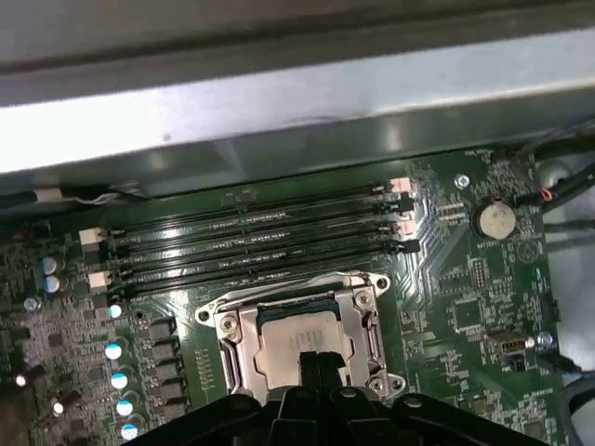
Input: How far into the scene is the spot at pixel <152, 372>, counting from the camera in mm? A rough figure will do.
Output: 188
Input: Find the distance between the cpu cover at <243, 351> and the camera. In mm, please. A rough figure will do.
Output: 186
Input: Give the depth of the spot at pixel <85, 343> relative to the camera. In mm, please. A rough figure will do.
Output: 185
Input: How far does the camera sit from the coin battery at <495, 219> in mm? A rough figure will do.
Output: 194
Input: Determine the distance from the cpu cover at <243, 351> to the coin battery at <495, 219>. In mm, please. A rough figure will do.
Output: 148
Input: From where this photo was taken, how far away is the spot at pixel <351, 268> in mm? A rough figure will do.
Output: 194
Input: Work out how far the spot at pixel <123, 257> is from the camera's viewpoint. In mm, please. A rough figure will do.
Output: 180
